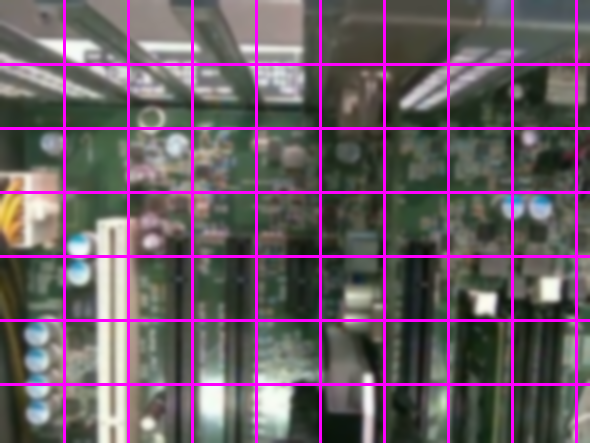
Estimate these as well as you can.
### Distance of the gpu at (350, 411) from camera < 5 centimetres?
no

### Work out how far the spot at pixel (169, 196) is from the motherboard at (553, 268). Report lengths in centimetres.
13.6 centimetres

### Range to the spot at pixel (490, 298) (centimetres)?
17.8 centimetres

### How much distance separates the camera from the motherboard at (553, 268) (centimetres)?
19.4 centimetres

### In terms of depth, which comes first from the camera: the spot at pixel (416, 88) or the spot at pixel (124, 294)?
the spot at pixel (416, 88)

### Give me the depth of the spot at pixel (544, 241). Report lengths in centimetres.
19.4 centimetres

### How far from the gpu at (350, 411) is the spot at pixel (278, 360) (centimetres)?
7.9 centimetres

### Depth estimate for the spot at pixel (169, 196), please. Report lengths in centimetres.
19.6 centimetres

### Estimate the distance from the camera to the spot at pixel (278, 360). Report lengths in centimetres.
19.8 centimetres

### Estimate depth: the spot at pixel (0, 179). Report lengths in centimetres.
17.4 centimetres

